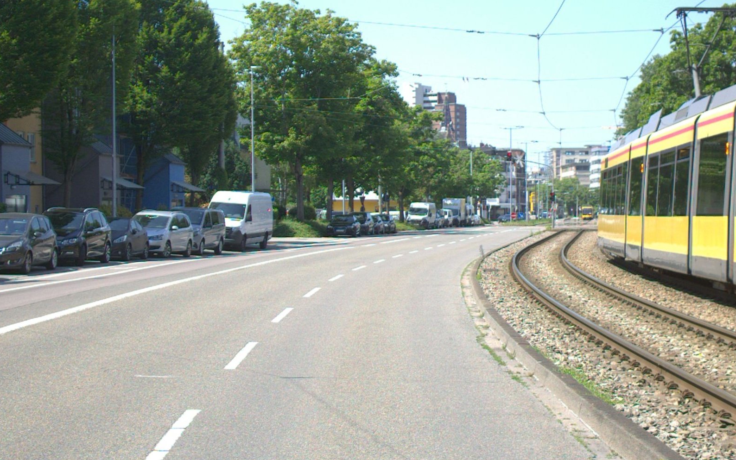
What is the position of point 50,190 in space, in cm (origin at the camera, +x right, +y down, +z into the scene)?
(-1362, -167, 6811)

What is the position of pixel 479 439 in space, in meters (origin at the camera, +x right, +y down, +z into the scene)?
(0.75, 1.41, 10.72)

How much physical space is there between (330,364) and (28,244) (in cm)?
2794

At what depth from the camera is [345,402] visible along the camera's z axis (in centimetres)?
1264

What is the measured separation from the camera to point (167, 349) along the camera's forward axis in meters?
16.8

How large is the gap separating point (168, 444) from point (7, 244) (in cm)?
3313

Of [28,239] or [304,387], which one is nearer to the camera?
[304,387]

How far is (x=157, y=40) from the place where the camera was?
7239cm

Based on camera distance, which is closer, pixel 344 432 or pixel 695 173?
pixel 344 432

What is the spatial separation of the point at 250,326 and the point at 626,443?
32.8ft

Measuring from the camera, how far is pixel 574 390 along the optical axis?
43.0 feet

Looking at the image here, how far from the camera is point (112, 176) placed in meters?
68.9

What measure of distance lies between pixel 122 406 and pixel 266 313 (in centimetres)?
1022

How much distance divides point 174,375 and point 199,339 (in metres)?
3.94

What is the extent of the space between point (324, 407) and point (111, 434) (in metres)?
2.13

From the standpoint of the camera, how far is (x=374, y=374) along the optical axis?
14786 mm

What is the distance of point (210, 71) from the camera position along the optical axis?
73433 millimetres

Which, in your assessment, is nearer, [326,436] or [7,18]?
[326,436]

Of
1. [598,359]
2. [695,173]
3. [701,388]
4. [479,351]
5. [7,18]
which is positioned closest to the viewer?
[701,388]

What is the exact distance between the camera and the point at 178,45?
7269cm

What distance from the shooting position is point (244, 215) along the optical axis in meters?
70.9

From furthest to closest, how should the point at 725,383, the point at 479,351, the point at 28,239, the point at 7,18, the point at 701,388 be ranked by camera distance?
the point at 7,18
the point at 28,239
the point at 479,351
the point at 725,383
the point at 701,388

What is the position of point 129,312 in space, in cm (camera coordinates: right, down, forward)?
(-335, 116, 2225)
